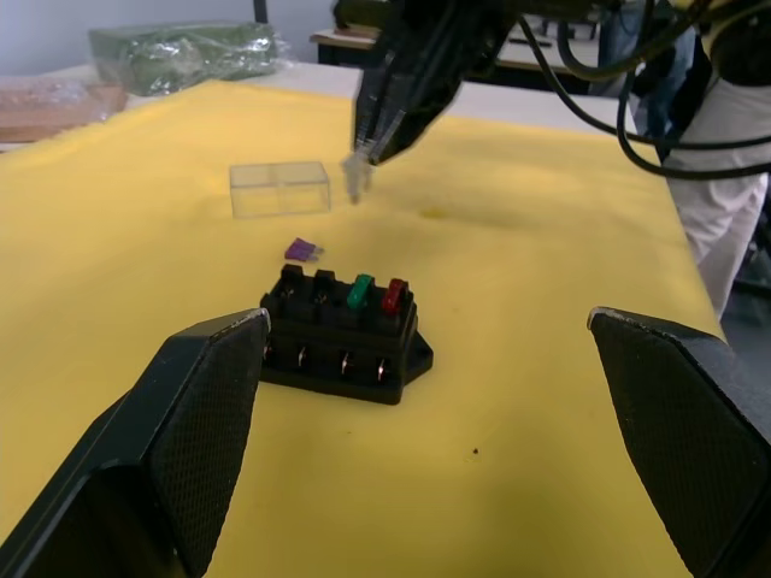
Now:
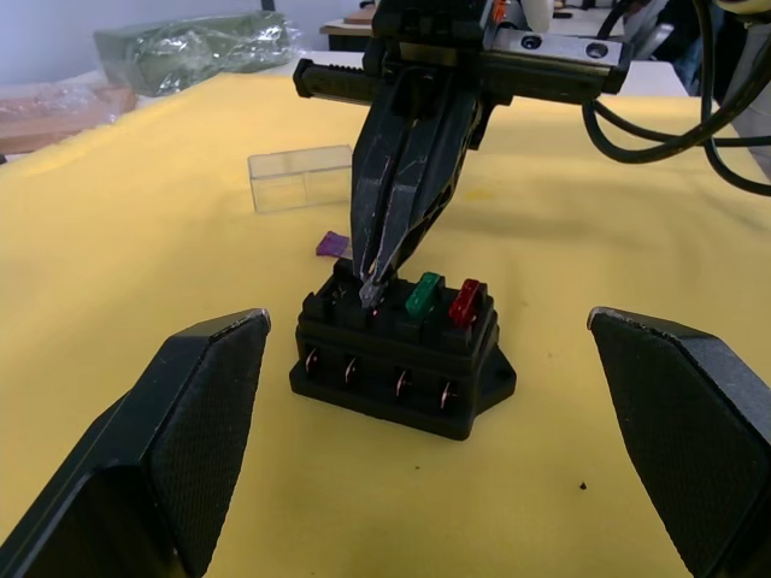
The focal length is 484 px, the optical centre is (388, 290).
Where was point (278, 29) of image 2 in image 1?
[268, 41]
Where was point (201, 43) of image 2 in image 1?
[193, 50]
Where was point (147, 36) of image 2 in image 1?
[141, 40]
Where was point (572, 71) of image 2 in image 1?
moved
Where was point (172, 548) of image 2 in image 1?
on the gripper
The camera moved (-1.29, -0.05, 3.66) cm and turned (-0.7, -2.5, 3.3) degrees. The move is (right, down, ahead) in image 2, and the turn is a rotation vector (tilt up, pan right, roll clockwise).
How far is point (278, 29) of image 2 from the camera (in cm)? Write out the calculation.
Same point in image 1: (268, 41)
Lens distortion: small
Corrected for the turn = (268, 41) rotated by (0.7, 2.5, -3.3) degrees = (275, 43)
Parallax in y = 43 - 29 = 14 px
Pixels from centre = 43 - 290 = -247 px
Depth = (focal length · move down - pixels from centre · move ahead) / parallax = (484 · (-0.05) - (-247) · 3.66) / 14 = (-24.2 - (-904.02)) / 14 = 879.82 / 14 = 62.8 cm
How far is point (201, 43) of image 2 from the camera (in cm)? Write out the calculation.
Same point in image 1: (193, 50)
Lens distortion: small
Corrected for the turn = (193, 50) rotated by (0.7, 2.5, -3.3) degrees = (203, 58)
Parallax in y = 58 - 43 = 15 px
Pixels from centre = 58 - 290 = -232 px
Depth = (focal length · move down - pixels from centre · move ahead) / parallax = (484 · (-0.05) - (-232) · 3.66) / 15 = (-24.2 - (-849.12)) / 15 = 824.92 / 15 = 55.0 cm
